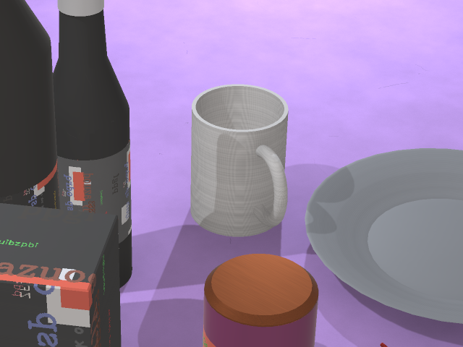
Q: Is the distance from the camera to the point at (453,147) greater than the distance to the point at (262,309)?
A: yes
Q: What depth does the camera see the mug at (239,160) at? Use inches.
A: 36.9 inches
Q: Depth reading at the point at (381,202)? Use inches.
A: 39.7 inches
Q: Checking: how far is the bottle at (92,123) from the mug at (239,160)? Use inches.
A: 5.7 inches
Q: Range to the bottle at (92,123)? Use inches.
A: 32.8 inches
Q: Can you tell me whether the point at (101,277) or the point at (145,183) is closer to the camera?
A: the point at (101,277)
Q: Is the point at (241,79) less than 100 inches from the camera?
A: yes
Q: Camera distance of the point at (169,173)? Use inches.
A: 41.3 inches
